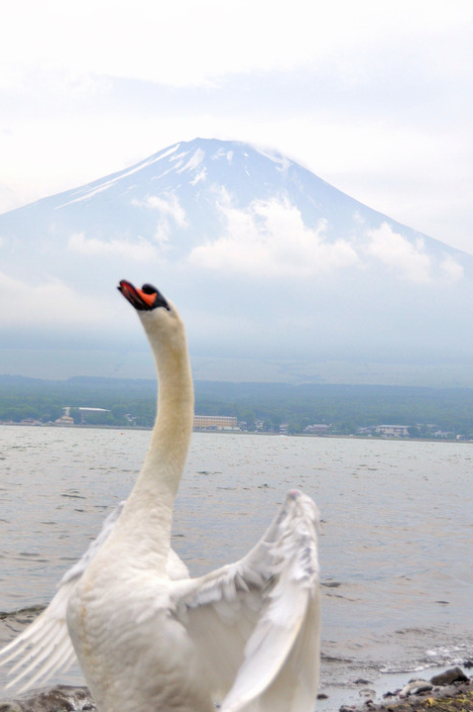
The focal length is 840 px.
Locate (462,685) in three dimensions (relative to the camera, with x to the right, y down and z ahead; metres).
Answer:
(2.57, 3.77, 9.45)

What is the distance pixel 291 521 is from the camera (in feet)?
13.3

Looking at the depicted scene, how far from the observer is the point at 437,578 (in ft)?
55.0

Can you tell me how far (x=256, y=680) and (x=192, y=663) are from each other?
76cm

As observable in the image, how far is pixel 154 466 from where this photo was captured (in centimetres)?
513

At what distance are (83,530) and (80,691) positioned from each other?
12.6m

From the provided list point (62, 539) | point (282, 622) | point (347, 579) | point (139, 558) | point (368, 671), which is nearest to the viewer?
point (282, 622)

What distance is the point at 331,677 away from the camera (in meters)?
10.0

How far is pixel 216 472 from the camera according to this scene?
45373 mm

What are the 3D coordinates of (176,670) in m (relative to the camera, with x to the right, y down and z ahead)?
(-0.31, 1.62, 4.30)

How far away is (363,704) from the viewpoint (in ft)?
28.8

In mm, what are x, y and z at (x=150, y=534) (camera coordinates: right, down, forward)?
(-495, 1028, 4820)

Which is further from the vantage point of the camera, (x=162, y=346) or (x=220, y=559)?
(x=220, y=559)

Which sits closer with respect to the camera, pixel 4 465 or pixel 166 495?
pixel 166 495

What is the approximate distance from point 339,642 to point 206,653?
309 inches

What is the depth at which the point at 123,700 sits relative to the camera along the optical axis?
4.37m

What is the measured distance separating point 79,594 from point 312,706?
1.36 metres

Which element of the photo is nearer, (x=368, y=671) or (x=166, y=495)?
(x=166, y=495)

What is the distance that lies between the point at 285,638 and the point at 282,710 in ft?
2.17

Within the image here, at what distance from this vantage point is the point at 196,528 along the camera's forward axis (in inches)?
875

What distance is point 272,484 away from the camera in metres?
38.5

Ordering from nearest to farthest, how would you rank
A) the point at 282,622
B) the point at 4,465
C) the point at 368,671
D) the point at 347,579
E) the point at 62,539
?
the point at 282,622 → the point at 368,671 → the point at 347,579 → the point at 62,539 → the point at 4,465

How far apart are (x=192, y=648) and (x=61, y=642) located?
6.32 feet
